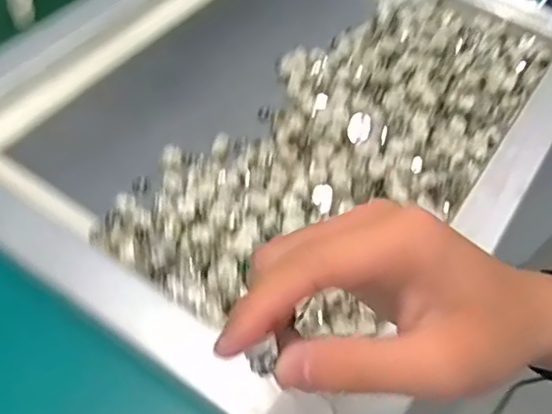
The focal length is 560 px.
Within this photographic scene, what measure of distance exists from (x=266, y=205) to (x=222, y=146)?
0.071 m

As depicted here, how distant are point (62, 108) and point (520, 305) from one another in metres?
0.382

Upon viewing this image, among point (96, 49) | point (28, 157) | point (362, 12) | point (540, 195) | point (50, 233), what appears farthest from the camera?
point (540, 195)

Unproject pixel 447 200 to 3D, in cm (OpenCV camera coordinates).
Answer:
(12.9, -0.4, 43.0)

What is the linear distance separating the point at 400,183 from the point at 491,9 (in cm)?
27.7

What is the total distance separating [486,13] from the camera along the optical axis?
586mm

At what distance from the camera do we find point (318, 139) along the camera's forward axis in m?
0.443

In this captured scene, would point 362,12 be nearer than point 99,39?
No

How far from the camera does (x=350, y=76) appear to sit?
1.618ft

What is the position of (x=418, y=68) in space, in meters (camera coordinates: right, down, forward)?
(0.123, -0.120, 0.502)

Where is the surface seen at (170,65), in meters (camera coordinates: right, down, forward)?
(-0.094, -0.125, 0.507)

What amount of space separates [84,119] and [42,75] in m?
0.050

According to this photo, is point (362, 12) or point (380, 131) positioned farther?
point (362, 12)

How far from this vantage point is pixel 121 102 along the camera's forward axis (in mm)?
485

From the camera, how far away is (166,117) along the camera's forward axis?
49.6cm

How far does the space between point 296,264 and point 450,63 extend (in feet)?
1.210

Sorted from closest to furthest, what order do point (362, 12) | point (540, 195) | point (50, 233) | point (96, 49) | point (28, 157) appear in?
point (50, 233) < point (28, 157) < point (96, 49) < point (362, 12) < point (540, 195)

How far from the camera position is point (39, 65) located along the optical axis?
47.4 cm

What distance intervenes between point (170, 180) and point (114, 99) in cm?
10.9

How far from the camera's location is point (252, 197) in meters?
0.404

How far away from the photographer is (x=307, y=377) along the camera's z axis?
201mm

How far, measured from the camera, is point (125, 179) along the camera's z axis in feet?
1.573

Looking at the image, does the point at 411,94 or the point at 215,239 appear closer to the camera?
the point at 215,239
